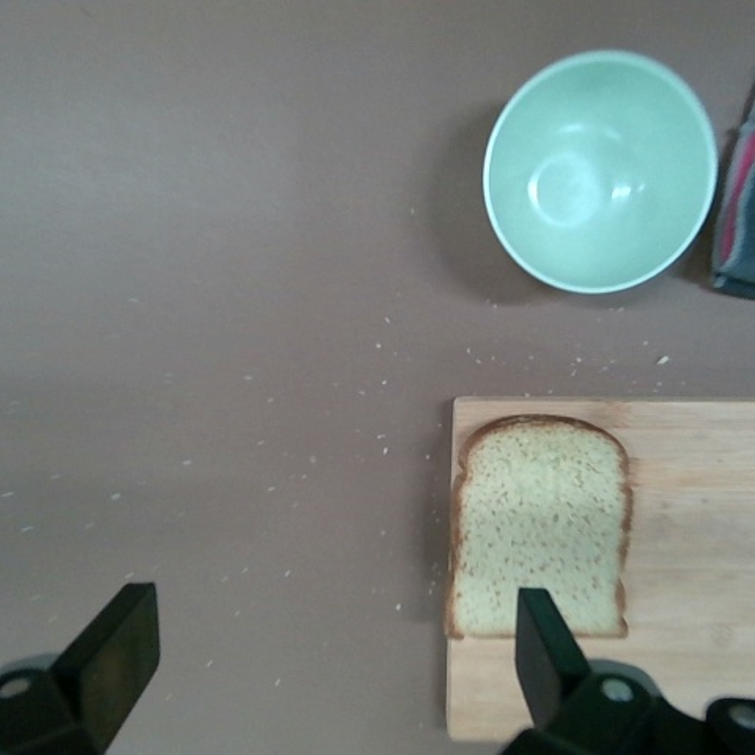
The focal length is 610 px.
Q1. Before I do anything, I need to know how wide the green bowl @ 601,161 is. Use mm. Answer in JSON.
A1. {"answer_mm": 119}

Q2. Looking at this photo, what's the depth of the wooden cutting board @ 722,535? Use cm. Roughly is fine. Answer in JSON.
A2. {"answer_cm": 38}

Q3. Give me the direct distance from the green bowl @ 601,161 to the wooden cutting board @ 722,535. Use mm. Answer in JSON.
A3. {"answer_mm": 244}

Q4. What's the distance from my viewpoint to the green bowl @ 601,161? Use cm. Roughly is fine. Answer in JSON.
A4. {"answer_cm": 35}

